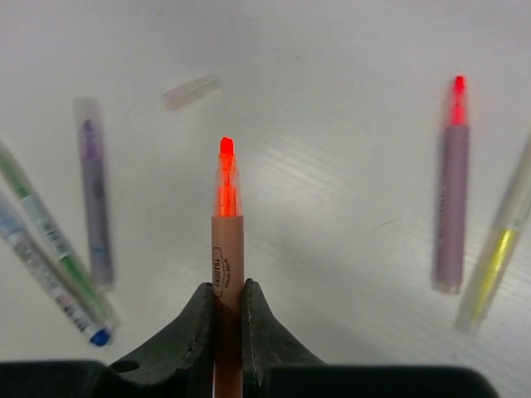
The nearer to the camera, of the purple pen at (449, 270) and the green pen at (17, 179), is the purple pen.
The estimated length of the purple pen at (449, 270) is 105 mm.
